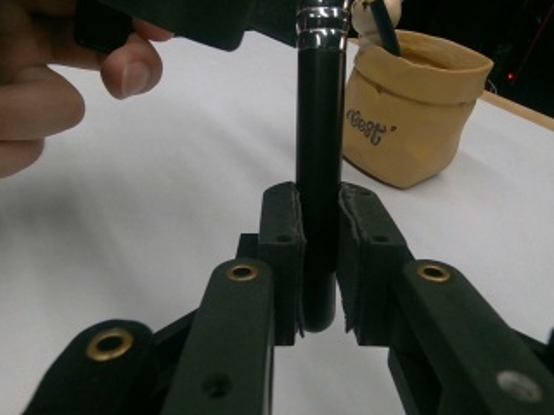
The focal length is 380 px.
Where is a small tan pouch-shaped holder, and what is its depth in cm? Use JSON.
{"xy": [412, 92], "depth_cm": 20.3}
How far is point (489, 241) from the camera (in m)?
0.211
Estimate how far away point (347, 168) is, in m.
0.254
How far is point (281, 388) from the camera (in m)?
0.134
